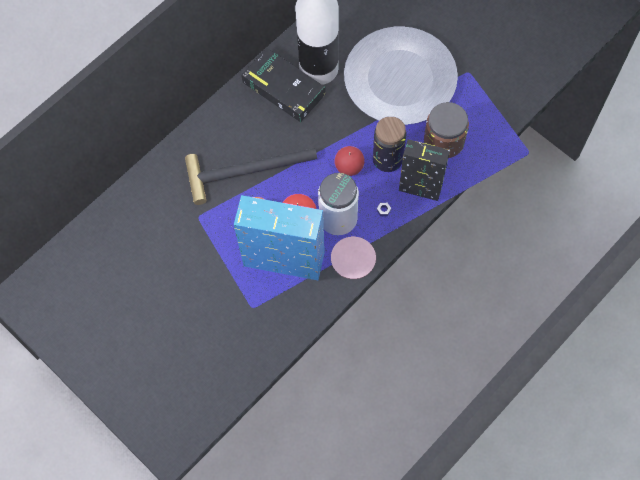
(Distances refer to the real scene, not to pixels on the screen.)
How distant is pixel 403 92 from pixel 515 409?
1014 millimetres

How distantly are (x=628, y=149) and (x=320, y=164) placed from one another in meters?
1.286

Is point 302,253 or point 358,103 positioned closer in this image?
point 302,253

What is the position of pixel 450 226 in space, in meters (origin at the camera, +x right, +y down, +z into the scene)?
(0.384, -0.040, 3.020)

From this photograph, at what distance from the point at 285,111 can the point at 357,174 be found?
0.220 meters

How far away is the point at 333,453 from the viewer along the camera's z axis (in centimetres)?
277.5

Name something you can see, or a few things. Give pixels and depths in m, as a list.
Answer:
- hammer (238, 170): 2.197 m

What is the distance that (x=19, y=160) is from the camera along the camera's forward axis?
7.051 feet

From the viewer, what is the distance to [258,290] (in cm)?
211.9

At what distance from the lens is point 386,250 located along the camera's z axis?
7.050 ft

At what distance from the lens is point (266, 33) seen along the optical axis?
2.621m

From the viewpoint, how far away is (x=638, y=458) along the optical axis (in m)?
2.757

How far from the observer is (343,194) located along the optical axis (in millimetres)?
2035

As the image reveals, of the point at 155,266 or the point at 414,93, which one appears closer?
the point at 155,266

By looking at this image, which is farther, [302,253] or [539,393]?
[539,393]

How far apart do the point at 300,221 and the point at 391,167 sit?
34.0 cm

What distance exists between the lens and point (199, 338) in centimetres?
208.3

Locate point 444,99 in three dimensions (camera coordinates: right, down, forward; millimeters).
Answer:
(274, -310, 2264)
